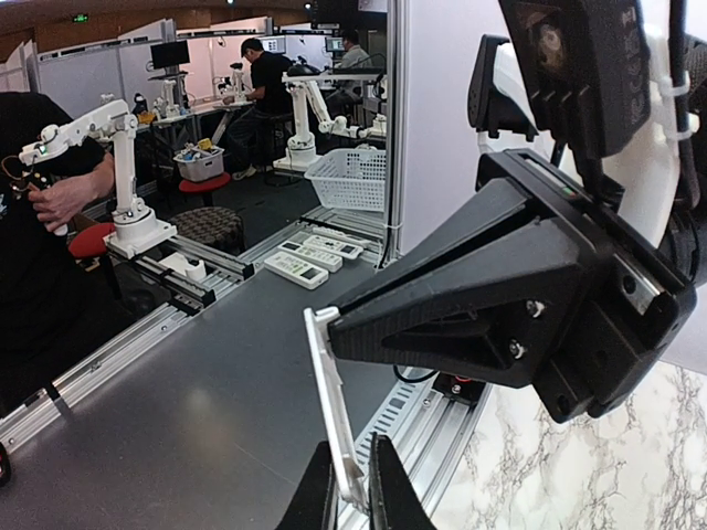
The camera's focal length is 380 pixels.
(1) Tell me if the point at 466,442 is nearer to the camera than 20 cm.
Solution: no
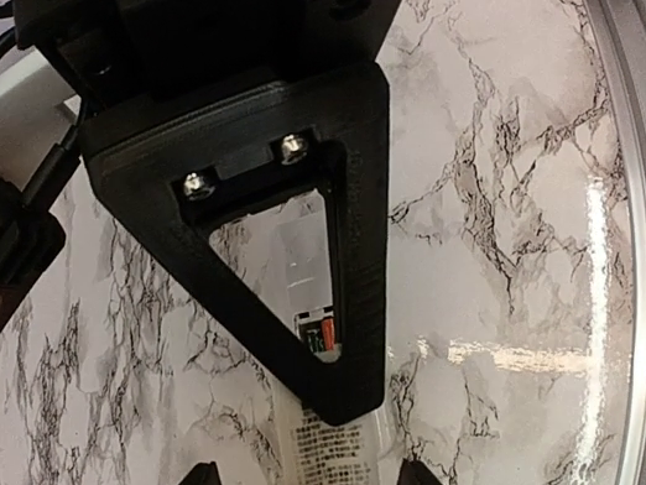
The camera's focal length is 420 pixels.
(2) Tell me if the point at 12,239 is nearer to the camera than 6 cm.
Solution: no
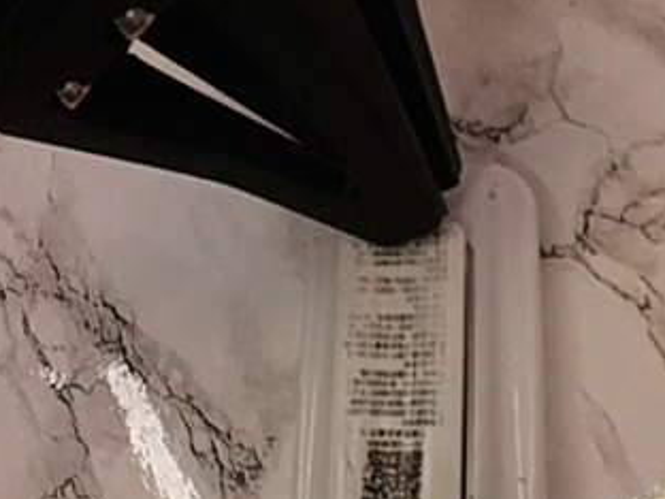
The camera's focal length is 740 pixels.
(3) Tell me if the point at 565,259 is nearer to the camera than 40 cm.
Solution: yes
